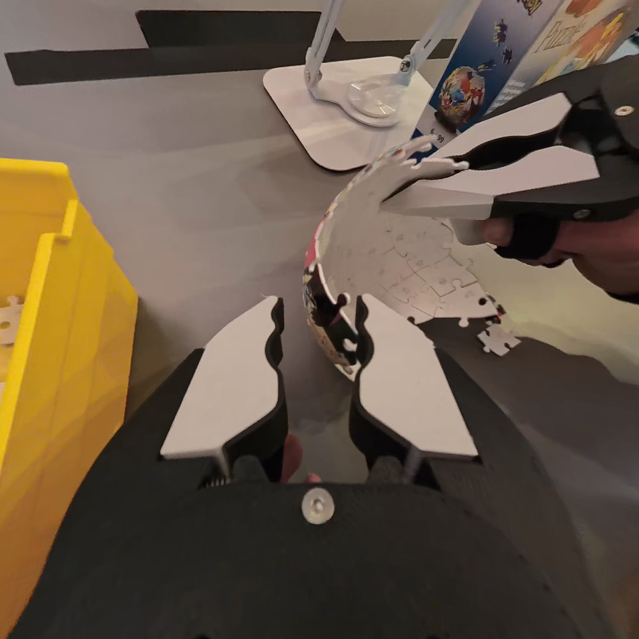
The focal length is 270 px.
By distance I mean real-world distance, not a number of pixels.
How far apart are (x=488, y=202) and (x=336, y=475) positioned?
0.19m

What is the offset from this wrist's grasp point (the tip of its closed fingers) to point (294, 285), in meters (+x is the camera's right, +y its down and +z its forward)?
(-0.021, -0.019, 0.085)

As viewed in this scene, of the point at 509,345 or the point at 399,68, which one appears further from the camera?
the point at 399,68

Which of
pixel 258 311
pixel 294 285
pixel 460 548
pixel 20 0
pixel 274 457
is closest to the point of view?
pixel 460 548

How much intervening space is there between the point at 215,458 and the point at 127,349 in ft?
0.51

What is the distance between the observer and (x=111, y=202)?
225 mm

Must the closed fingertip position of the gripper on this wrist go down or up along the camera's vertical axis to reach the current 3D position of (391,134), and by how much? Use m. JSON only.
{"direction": "up", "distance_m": 0.208}

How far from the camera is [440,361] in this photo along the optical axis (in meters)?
0.09

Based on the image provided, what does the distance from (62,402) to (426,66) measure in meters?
0.56

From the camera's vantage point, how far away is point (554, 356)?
0.25 m

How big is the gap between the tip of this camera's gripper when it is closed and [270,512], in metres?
0.10

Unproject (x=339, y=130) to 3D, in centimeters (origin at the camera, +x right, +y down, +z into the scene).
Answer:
(2.2, -21.3, 30.3)

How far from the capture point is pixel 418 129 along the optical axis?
25.1 cm

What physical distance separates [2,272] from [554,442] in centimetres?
40.5

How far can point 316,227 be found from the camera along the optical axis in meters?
0.25

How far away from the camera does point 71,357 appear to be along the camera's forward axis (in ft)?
0.38

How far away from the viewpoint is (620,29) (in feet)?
0.74

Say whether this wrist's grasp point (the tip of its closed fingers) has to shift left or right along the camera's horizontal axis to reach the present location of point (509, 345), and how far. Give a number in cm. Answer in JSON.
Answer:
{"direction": "right", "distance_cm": 17.1}

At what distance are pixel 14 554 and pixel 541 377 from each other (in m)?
0.33

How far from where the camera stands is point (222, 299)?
0.21 m

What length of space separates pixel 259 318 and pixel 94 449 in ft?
0.37

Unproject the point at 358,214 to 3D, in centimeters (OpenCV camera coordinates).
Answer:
(2.4, -6.5, 16.6)

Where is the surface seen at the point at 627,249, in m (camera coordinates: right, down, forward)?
(0.161, -0.036, 0.140)

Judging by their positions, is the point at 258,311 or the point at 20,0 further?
the point at 20,0

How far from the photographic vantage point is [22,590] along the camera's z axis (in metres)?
0.09

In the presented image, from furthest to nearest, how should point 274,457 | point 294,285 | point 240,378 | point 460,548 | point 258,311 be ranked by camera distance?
point 294,285 > point 274,457 > point 258,311 > point 240,378 > point 460,548

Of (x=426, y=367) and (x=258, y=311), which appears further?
(x=258, y=311)
